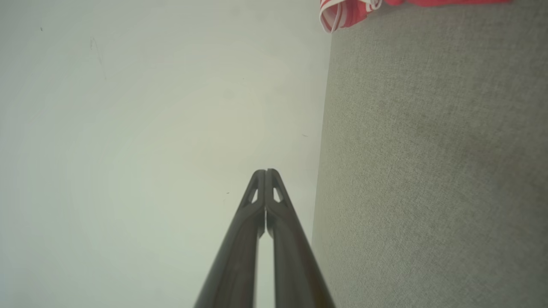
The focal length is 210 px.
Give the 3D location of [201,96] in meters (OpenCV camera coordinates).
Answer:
(-0.183, -0.187, 0.532)

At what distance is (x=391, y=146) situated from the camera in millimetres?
212

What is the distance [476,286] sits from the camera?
12.9 cm

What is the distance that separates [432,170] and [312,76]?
16.75 inches

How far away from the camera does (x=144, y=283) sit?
738mm

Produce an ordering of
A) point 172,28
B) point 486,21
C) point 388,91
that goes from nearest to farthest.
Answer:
point 486,21 → point 388,91 → point 172,28

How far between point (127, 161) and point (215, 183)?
0.25 metres

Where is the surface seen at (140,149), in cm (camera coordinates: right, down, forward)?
(-36.7, -5.6, 57.1)

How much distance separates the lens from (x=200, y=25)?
1.548ft

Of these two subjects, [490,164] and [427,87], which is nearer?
[490,164]

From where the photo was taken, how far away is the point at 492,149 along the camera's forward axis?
118 millimetres

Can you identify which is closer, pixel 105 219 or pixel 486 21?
pixel 486 21

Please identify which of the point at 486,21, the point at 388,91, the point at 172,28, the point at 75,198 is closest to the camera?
the point at 486,21

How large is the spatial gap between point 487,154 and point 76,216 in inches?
34.49

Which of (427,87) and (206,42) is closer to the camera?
(427,87)

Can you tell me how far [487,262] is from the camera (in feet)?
0.40

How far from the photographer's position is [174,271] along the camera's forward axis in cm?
72.2

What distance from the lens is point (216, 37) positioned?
0.48 meters

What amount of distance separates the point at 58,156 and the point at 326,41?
0.75 metres

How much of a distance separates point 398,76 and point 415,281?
0.19m

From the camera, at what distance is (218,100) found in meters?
0.54

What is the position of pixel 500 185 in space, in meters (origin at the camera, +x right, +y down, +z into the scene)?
(0.130, 0.009, 0.115)

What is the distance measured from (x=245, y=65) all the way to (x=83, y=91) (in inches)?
15.84
